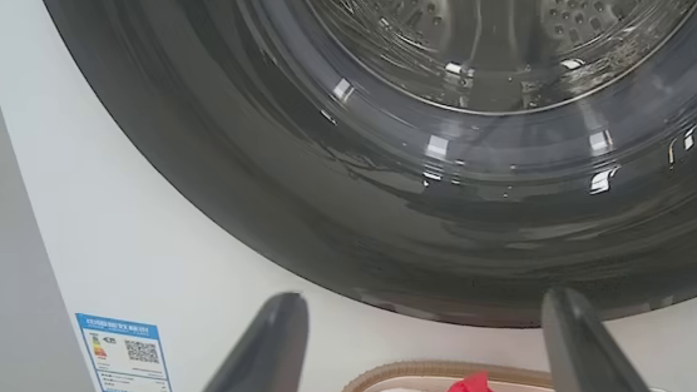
Question: what depth is the surface at (533, 375) at
Measure in cm. Reply in plain English.
Answer: It's about 48.7 centimeters away.

Question: Checking: how far is the surface at (13, 49) from my camera right now, in cm? Reply in plain English.
Answer: The camera is 39.4 centimeters from the surface at (13, 49).

Question: camera to the surface at (65, 239) distance pls
Measure in cm. Reply in plain English.
Answer: The surface at (65, 239) sits about 48.9 centimeters away.

Question: How far off is the surface at (411, 313) from the surface at (122, 244), in cm? Reply in plain English.
Answer: ~22.5 centimeters

